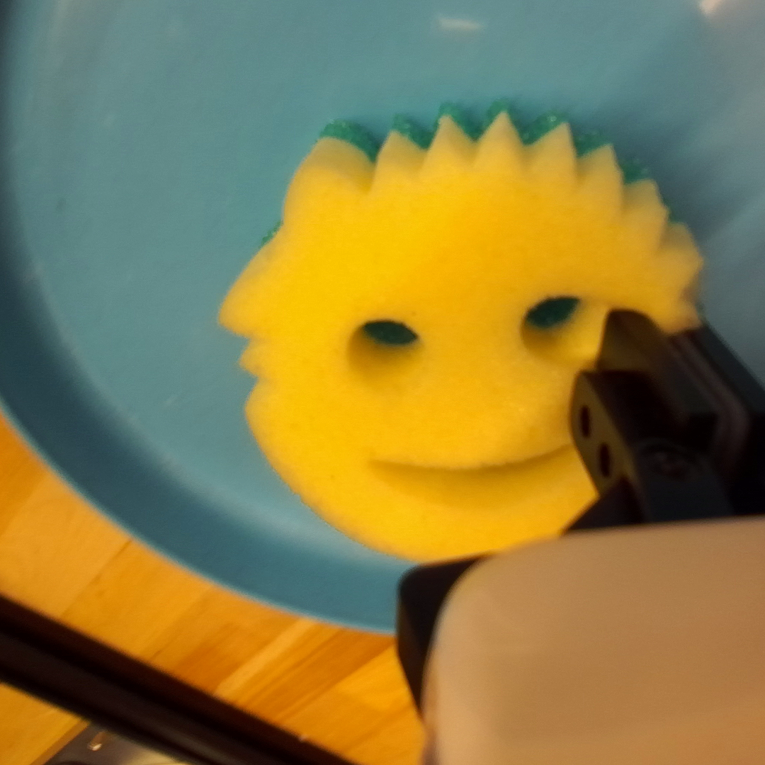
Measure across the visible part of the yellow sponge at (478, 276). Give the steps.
Real size ≈ 10.0 cm
Opposite edges: (332, 523), (568, 126)
Size in the image = sqrt((568 - 332)^2 + (523 - 126)^2) = 462 px
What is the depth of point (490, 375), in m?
0.16
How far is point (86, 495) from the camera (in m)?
0.21
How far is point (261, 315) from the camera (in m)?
0.16
